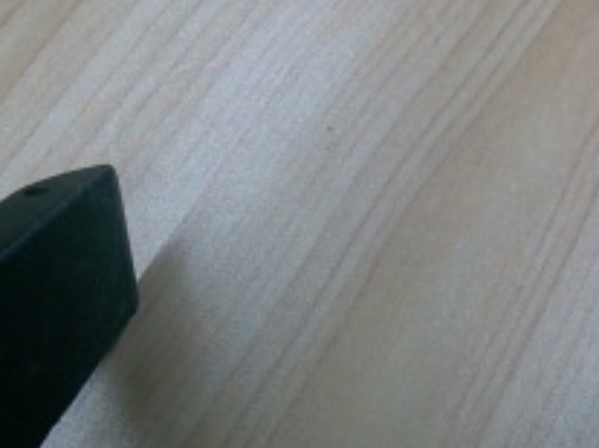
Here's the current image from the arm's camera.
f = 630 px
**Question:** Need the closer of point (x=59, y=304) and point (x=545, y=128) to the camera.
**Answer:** point (x=59, y=304)

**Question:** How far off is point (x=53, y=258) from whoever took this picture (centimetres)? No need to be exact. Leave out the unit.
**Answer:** 7

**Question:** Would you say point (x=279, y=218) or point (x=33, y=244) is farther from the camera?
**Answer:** point (x=279, y=218)

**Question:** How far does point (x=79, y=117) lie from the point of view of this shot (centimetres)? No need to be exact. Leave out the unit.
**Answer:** 11

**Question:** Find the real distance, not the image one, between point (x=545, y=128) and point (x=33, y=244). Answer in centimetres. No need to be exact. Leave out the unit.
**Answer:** 8

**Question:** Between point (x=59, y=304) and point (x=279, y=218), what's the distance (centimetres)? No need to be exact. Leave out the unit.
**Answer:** 4

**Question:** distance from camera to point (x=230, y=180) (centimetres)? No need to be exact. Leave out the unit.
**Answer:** 11

